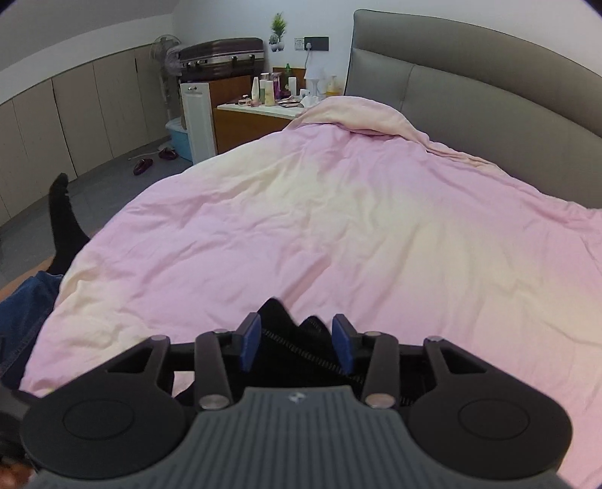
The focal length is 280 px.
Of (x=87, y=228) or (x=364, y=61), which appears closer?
(x=364, y=61)

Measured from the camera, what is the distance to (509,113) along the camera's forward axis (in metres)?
0.703

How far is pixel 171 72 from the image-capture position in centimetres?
207.3

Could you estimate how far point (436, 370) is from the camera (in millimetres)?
65

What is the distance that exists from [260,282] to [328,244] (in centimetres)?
12.6

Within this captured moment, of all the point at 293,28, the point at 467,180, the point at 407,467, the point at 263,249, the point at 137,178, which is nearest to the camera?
the point at 407,467

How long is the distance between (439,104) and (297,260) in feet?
2.859

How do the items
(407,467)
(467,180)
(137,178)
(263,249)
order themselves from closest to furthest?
(407,467), (263,249), (467,180), (137,178)

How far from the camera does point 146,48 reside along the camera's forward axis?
215.6cm

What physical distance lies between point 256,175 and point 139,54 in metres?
2.898

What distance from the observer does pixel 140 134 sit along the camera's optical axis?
8.615ft

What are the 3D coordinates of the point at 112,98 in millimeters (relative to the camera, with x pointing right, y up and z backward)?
(-1951, 1536, -2191)

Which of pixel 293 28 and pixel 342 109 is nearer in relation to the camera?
pixel 342 109

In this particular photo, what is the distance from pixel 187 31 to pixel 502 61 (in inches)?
109.74

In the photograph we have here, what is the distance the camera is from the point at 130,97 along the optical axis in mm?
2326

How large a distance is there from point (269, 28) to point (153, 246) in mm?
1839

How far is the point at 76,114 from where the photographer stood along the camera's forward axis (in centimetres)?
196.3

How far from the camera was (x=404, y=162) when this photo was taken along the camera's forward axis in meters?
0.664

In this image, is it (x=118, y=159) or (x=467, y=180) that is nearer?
(x=467, y=180)

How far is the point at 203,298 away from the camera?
37.7 cm

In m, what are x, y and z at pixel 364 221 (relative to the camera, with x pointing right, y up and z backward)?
(0.110, 0.041, -0.488)

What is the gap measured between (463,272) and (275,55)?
1845mm

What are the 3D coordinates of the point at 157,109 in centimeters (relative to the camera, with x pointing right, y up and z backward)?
(-158.8, 151.5, -262.1)
